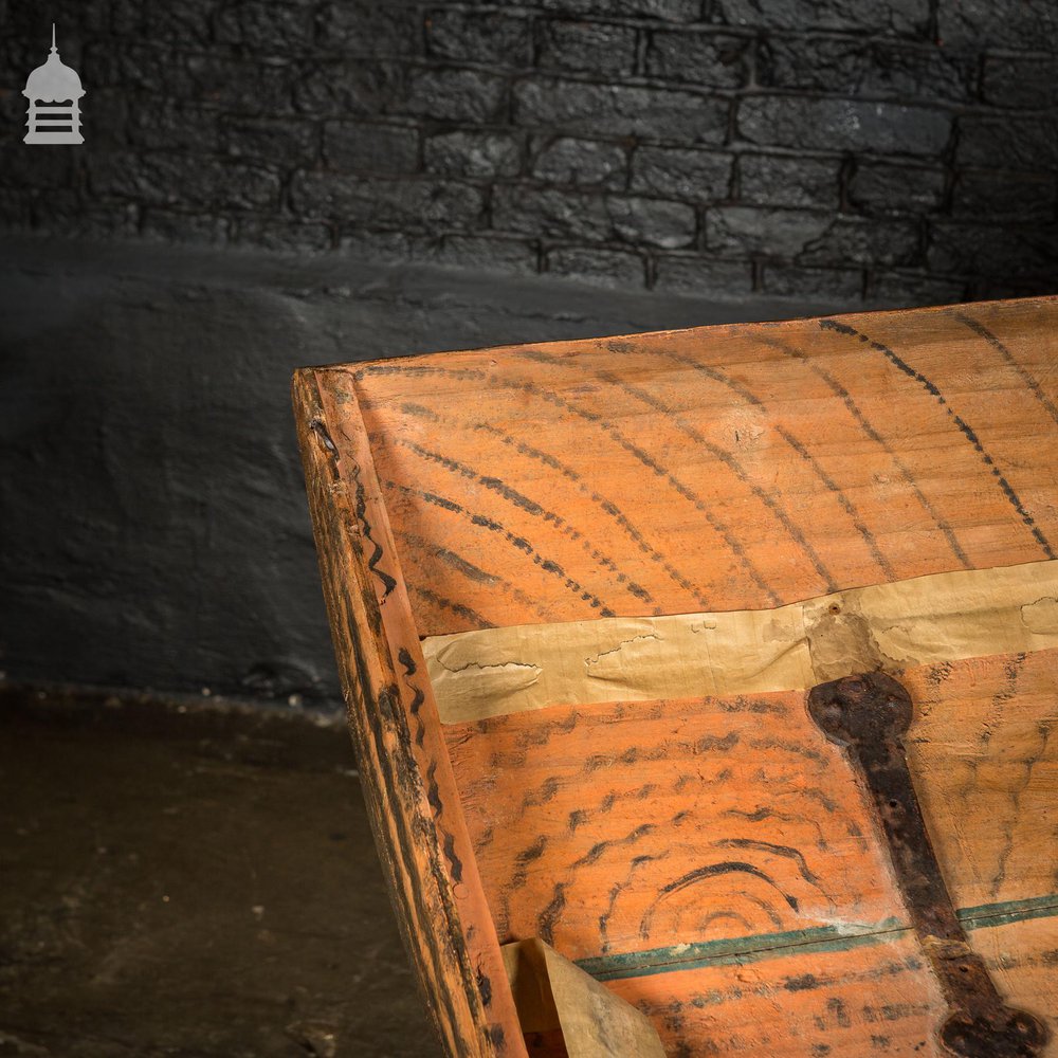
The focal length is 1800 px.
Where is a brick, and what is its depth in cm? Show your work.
Pixel: (620, 110)
Edges: (514, 99), (726, 121)
Size in the image = √((726 − 514)² + (121 − 99)²) = 213 px
True size ≈ 22.0 cm
Distance = focal length × true size ÷ size in the image = 1800 × 22.0 ÷ 213 = 185.9 cm
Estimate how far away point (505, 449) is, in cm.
122.4
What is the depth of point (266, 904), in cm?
170.8
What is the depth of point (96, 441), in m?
1.97
